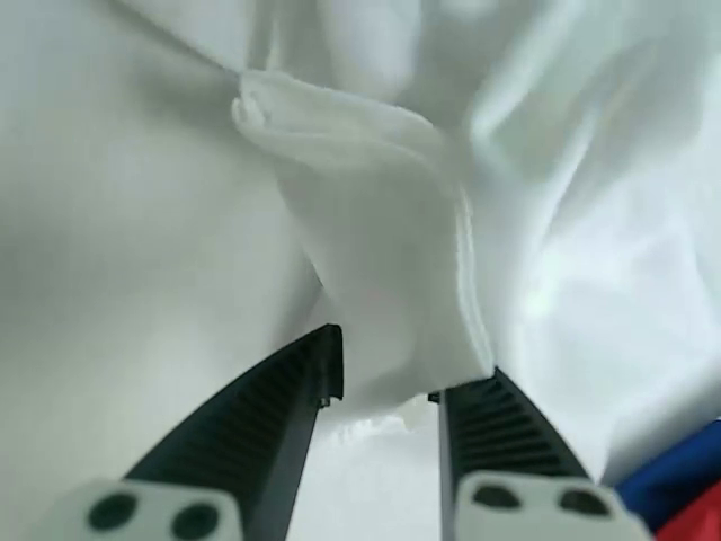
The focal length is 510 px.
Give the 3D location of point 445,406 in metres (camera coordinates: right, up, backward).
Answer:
(0.015, -0.027, -0.103)

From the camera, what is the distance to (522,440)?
9.1cm

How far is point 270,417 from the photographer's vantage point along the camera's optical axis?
0.324ft

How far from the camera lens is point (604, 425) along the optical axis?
0.209 m

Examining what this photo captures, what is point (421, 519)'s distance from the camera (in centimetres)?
20.6

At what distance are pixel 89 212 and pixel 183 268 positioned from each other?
3.5 centimetres

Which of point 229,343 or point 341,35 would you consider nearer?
point 341,35

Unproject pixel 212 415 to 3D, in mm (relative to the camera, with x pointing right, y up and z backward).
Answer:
(-30, -28, -97)

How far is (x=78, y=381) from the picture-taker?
0.589 feet

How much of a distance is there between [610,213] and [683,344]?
71 millimetres

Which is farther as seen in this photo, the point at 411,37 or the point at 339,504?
the point at 339,504

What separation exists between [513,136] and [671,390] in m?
0.129

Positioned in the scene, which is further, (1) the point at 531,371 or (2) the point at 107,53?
(1) the point at 531,371

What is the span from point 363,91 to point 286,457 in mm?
107

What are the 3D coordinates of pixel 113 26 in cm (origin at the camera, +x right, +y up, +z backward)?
(-8.2, 7.8, -16.1)

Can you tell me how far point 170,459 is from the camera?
3.33 inches

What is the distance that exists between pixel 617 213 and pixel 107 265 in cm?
17.8

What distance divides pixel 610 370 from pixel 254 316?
0.141m

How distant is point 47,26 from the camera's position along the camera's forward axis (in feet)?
0.521

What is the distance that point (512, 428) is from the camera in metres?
0.094

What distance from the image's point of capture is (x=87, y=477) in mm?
186
